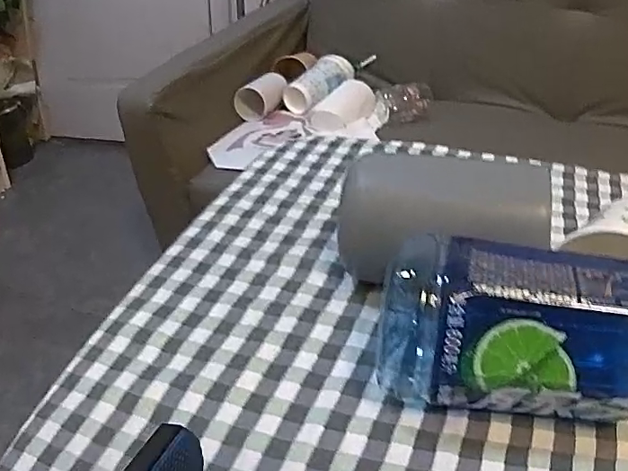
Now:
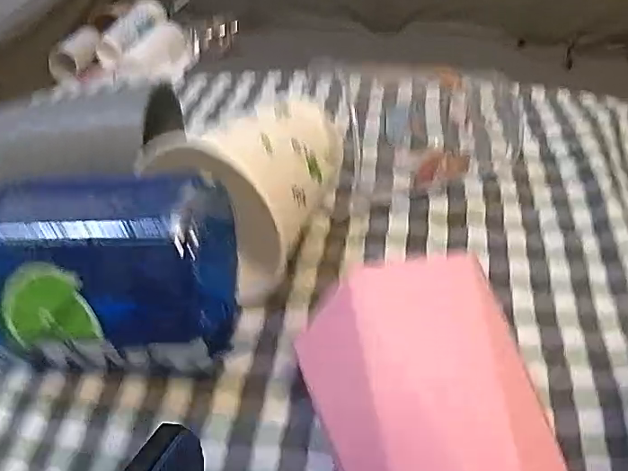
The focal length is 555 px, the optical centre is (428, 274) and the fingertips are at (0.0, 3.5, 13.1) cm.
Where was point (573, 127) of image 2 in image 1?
out of view
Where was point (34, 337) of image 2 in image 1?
[501, 382]
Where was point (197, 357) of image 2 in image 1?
out of view
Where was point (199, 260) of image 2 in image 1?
out of view
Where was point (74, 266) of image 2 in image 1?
[559, 325]
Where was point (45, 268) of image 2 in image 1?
[531, 322]
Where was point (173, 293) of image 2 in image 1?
out of view
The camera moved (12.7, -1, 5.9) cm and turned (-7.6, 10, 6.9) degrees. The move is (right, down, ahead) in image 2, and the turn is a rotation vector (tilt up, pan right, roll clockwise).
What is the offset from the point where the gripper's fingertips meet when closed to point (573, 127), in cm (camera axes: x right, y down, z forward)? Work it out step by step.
Same point in image 1: out of view, so can't triangulate
Estimated depth ≈ 33.6 cm
Right of the camera ≈ 9.3 cm
Down from the camera ≈ -9.4 cm
Offset = (right, down, depth) - fingertips = (9.3, -9.4, 33.6) - (0.0, 3.5, 13.1) = (9.3, -12.9, 20.5) cm
Between the fingers? no
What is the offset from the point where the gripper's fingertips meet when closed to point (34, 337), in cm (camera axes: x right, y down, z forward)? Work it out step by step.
Same point in image 1: (501, 382)
Lens distortion: too large to triangulate
Estimated depth ≈ 15.1 cm
Right of the camera ≈ -13.2 cm
Down from the camera ≈ 2.1 cm
Offset = (right, down, depth) - fingertips = (-13.2, 2.1, 15.1) - (0.0, 3.5, 13.1) = (-13.2, -1.4, 2.0) cm
Between the fingers? no
